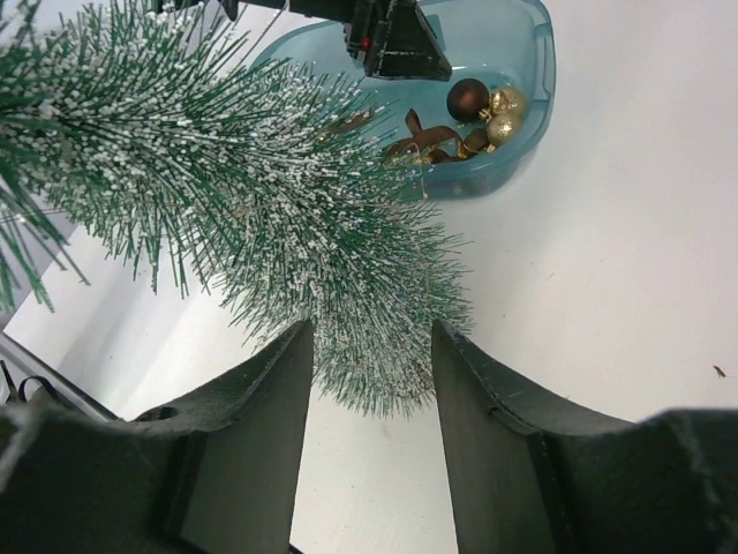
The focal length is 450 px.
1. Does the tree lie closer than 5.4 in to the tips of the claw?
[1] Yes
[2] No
1
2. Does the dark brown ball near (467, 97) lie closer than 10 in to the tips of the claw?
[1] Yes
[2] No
2
